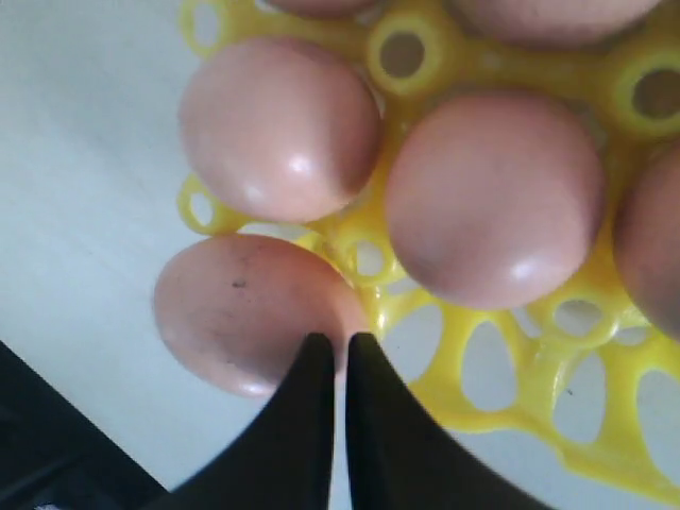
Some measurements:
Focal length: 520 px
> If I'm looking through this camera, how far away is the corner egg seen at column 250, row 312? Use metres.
The camera is 0.120 metres from the corner egg seen at column 250, row 312.
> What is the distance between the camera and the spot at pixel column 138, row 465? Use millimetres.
270 millimetres or so.
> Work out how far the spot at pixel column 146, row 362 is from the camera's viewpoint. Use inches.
I'd say 9.4 inches.
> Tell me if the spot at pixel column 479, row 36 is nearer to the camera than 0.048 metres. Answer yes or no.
No
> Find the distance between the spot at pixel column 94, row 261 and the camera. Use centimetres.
22.9 centimetres from the camera.
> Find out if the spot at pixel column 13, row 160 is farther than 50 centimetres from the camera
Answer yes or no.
No
